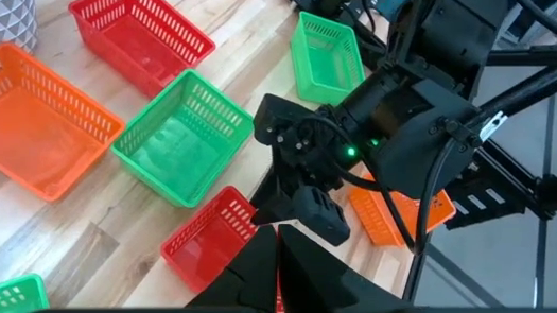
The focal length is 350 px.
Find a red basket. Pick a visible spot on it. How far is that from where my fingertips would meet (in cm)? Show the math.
Where the fingertips would meet: at (276, 240), depth ≈ 11.0 cm
Red basket: at (202, 247), depth ≈ 41.7 cm
Ahead = object depth − fingertip depth = 41.7 − 11.0 = 30.7 cm
Right of the fingertips ≈ -6.1 cm
Down from the fingertips ≈ 6.2 cm
Straight-line distance = √(ahead² + right² + down²) = √(30.7² + (-6.1)² + 6.2²) = 31.9 cm
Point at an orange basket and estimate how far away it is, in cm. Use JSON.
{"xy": [3, 106], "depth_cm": 38.2}
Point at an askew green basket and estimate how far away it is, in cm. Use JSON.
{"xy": [178, 144], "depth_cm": 45.6}
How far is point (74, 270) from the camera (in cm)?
35.4
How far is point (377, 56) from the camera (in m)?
0.677
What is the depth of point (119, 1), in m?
0.473
